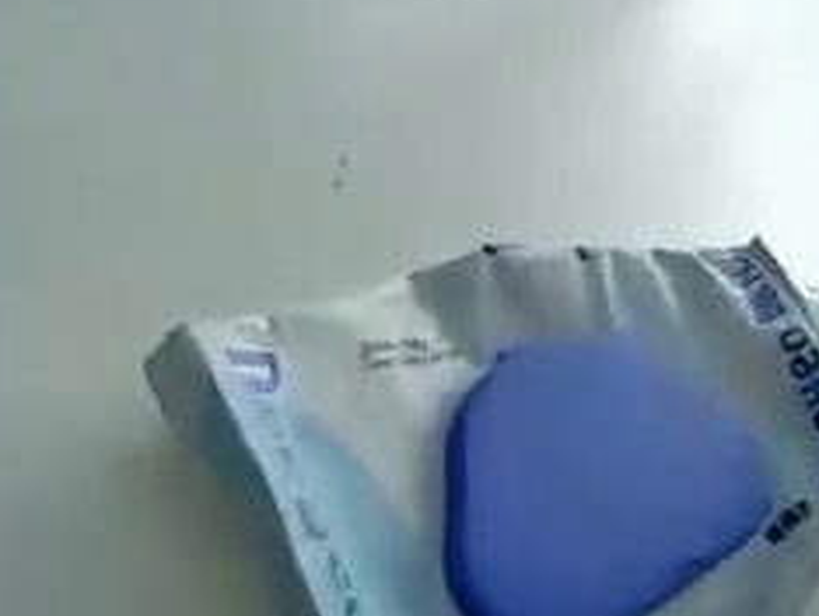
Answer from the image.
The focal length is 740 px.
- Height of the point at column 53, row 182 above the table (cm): 0.0
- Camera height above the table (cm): 14.0
